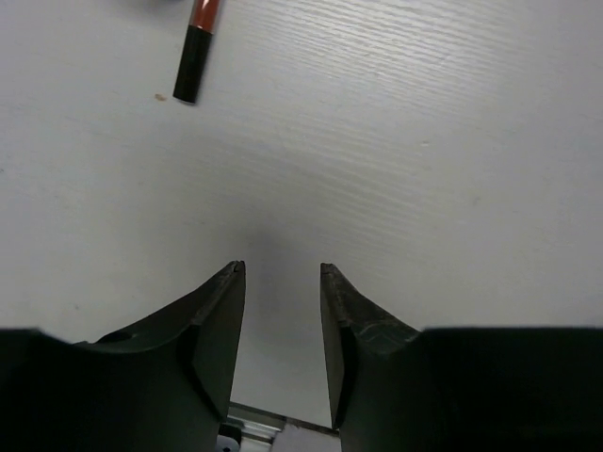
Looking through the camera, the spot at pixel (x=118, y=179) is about 235 mm away.
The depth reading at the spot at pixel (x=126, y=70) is 213 mm.
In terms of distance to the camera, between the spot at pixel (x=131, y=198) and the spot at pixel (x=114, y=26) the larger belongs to the spot at pixel (x=131, y=198).
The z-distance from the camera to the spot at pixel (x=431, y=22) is 196 mm.
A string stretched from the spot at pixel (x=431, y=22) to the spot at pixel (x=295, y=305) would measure 189 mm.
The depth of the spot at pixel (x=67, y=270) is 260 mm.
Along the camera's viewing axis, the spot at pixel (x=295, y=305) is 257 mm out.
